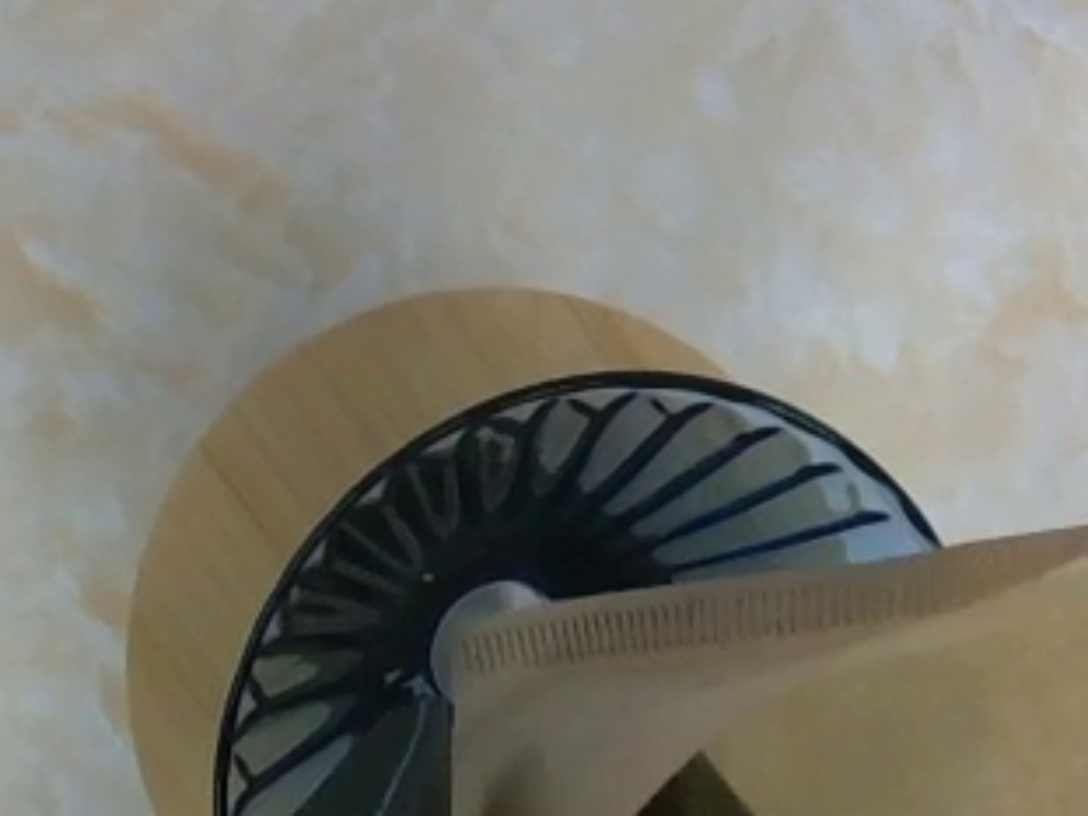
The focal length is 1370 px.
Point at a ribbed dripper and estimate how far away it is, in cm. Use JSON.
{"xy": [589, 485], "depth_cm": 17.9}
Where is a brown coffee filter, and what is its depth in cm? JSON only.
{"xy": [977, 765], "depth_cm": 14.7}
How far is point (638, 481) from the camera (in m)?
0.178
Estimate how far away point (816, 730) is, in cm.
14.4
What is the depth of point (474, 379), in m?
0.216
